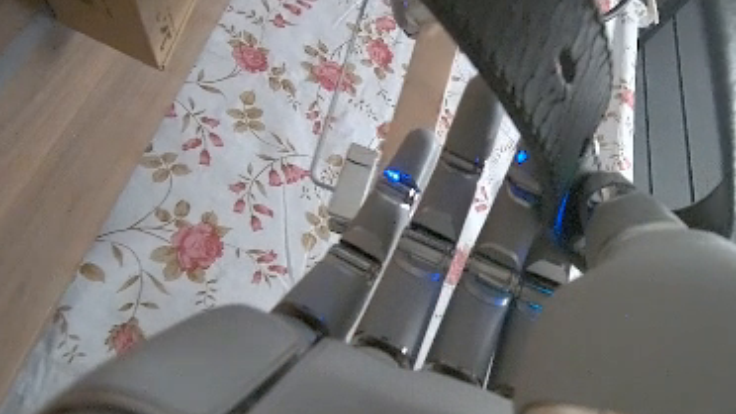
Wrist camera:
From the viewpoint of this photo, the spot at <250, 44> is 76.2 cm away.
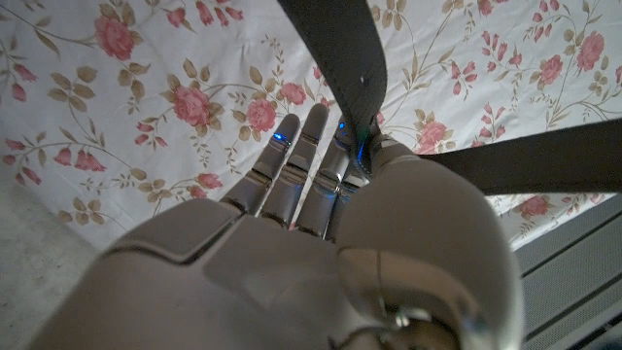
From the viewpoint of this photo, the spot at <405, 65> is 38.4 cm away.
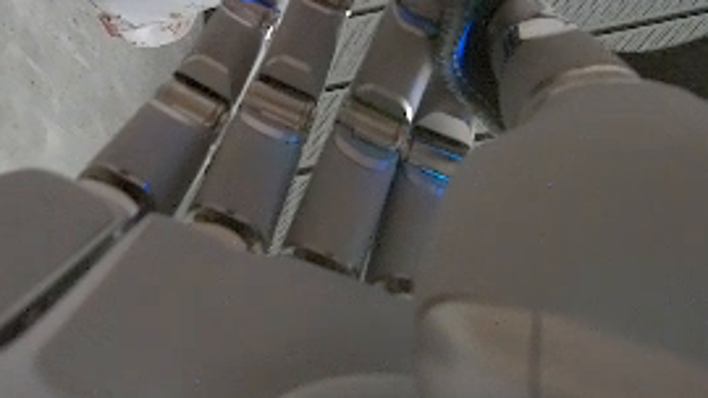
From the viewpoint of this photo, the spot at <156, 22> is 74.6 cm away.
